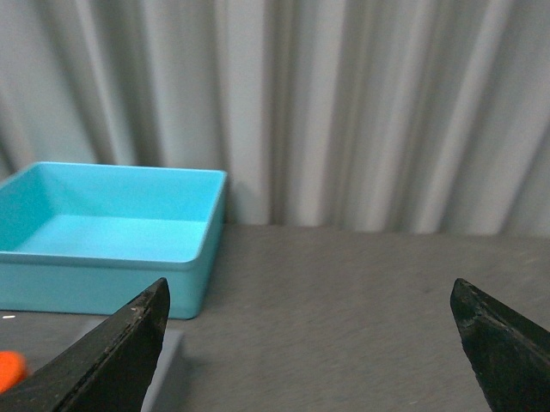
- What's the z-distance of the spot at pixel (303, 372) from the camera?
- 0.372 m
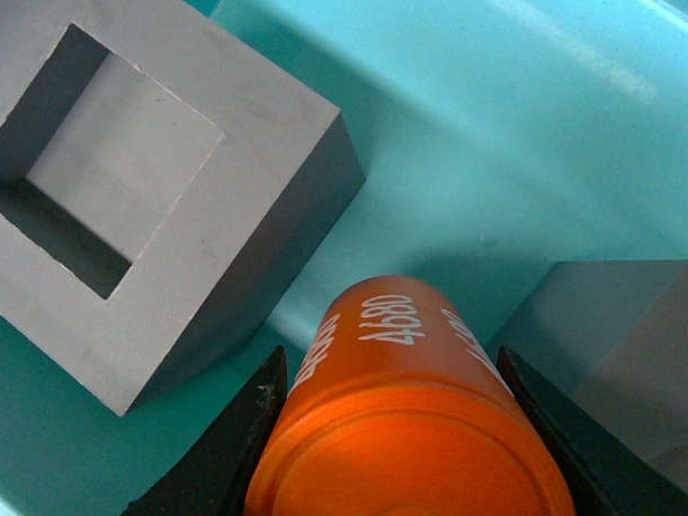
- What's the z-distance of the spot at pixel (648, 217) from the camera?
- 0.166 m
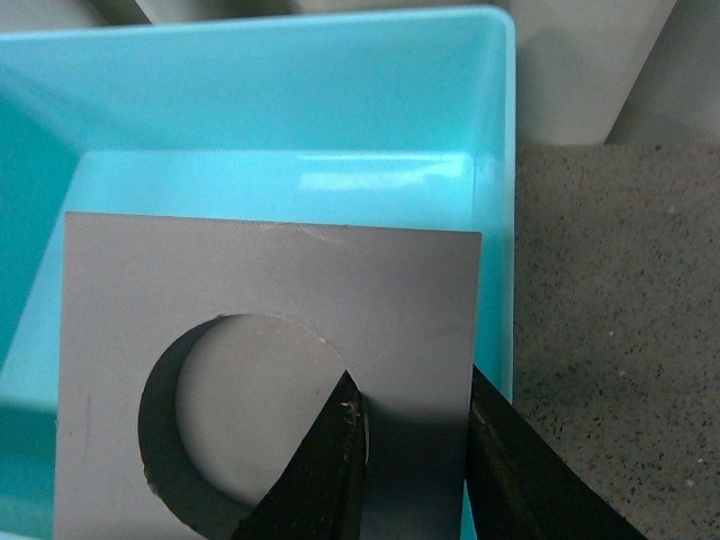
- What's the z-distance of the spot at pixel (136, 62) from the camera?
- 0.252 m
